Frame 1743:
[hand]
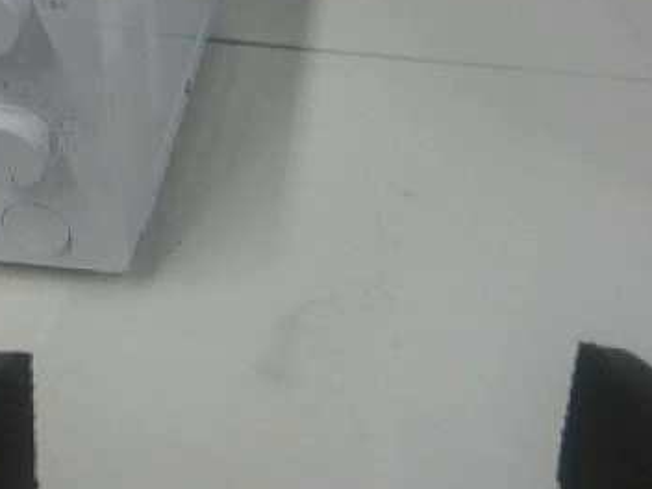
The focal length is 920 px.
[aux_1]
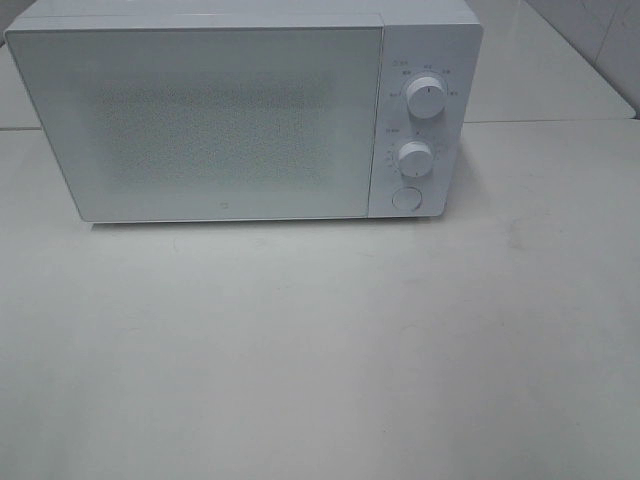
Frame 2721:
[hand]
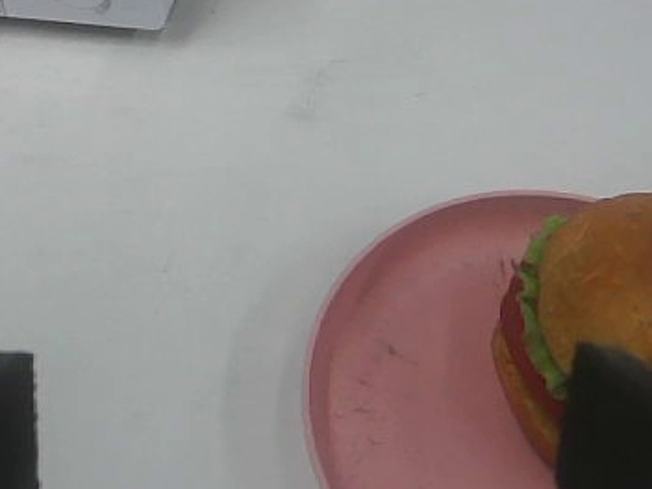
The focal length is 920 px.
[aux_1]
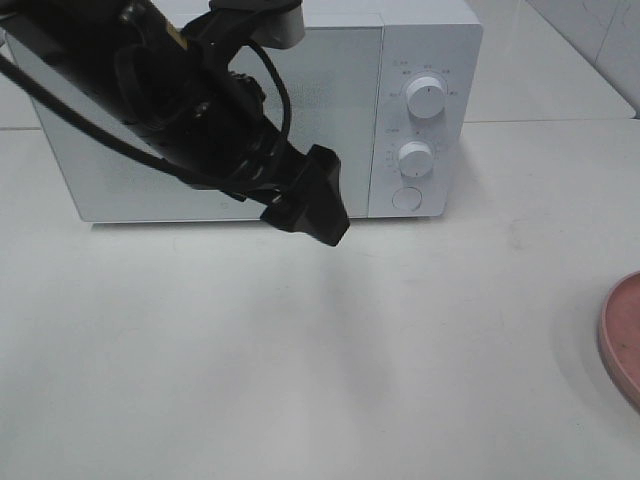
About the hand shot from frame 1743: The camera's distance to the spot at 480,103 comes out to 0.65 meters.
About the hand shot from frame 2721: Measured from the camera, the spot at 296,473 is 0.38 meters away.
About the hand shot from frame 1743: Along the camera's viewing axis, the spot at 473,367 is 0.49 meters out.
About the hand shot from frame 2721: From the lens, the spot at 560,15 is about 0.57 meters away.
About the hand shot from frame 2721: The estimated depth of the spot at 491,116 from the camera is 0.51 meters.
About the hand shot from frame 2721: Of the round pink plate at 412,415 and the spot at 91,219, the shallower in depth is the round pink plate at 412,415.
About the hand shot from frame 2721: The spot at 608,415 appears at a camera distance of 0.11 meters.
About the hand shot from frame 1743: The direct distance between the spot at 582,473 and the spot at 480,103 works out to 0.55 meters.
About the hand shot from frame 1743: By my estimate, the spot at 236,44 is 0.68 meters from the camera.
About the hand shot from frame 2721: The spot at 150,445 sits 0.38 meters from the camera.
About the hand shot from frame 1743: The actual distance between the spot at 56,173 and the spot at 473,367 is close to 0.23 meters.
